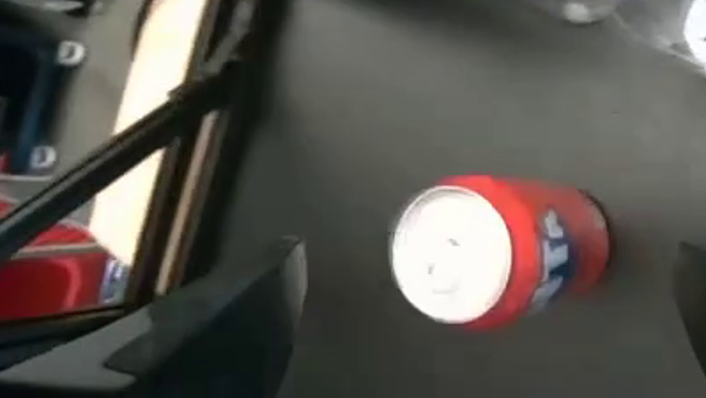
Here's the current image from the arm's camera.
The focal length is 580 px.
Locate a can with one point. -> (499, 252)
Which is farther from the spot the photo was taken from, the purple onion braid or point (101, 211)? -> No purple onion braid in view.
Based on this photo, what's the distance between point (652, 271) and point (561, 176)? (Unit: metres) -> 0.072
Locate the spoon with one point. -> Not in the image.
Depth to point (130, 244), please. (Unit: metres) -> 0.563
